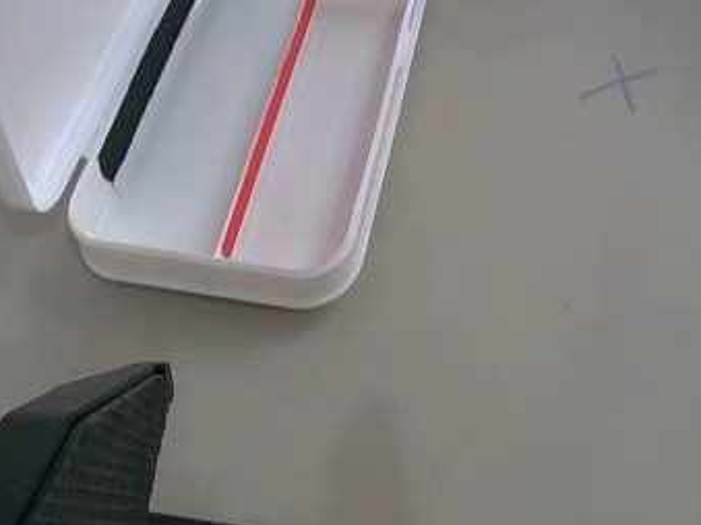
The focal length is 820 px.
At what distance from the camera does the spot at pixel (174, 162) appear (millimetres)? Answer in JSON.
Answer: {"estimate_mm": 255}
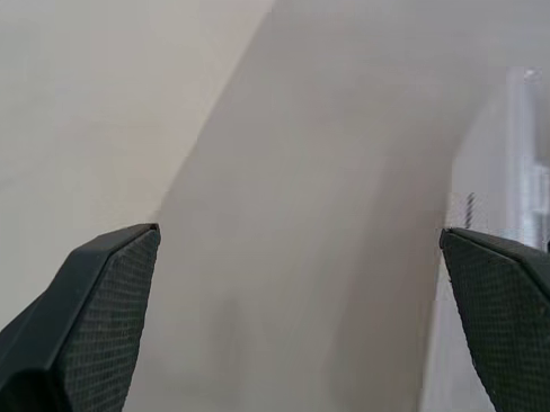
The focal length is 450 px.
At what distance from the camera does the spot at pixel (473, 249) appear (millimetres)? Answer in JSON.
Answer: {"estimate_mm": 89}
